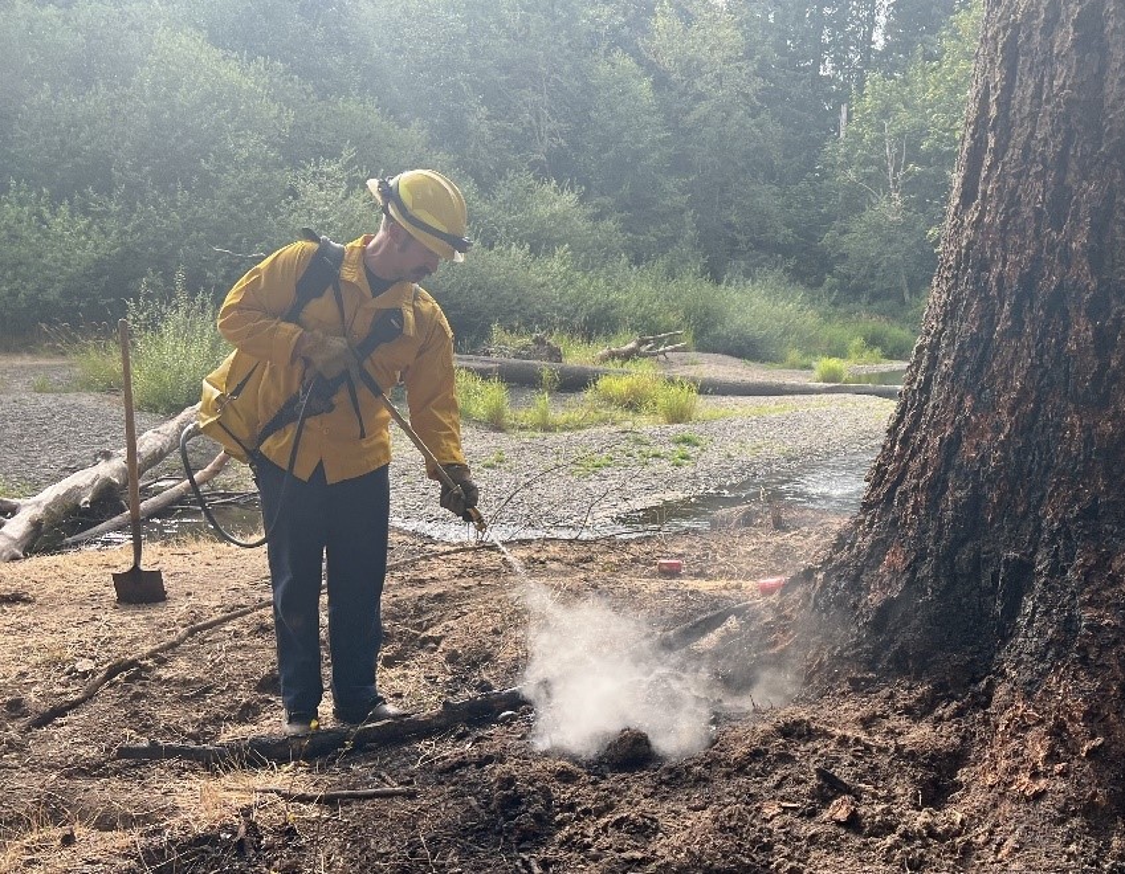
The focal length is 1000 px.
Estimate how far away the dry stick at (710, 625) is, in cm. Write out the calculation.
Opposite edges: (658, 648), (753, 601)
Physical size ≈ 39.7 cm
Apparent size = √((753 - 658)² + (648 - 601)²) = 106 px
Distance from the camera = focal length × physical size / apparent size = 1000 × 39.7 / 106 = 374.5 cm
